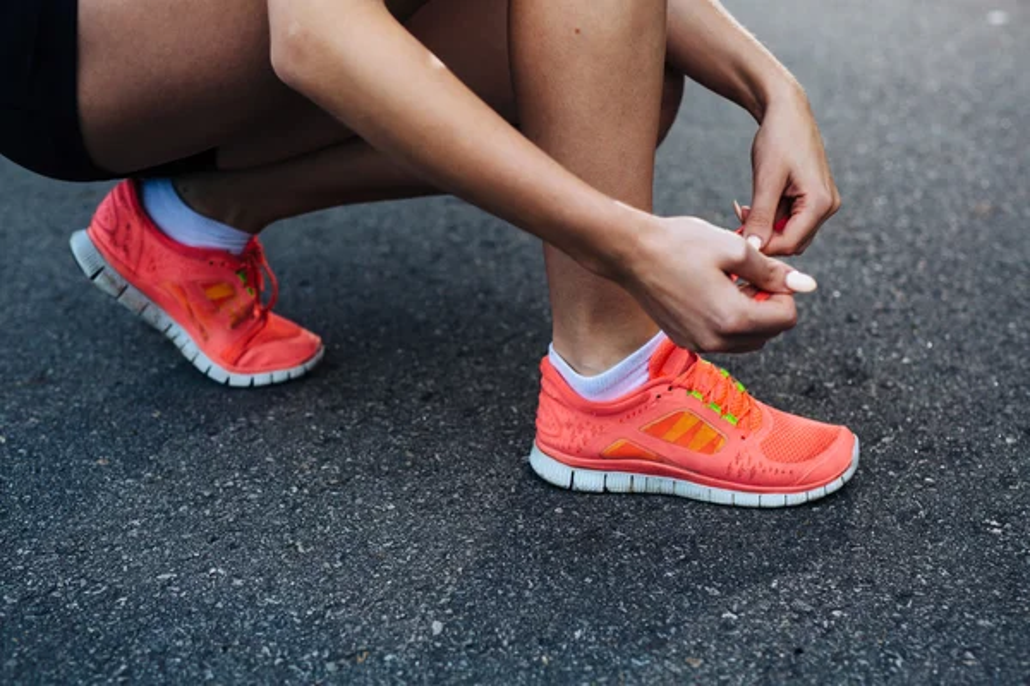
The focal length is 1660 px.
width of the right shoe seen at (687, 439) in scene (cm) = 11.4
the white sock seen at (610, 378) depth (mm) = 1356
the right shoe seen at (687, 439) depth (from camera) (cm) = 136.3
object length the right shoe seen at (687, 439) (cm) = 26.2
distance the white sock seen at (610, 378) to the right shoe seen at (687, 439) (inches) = 3.2
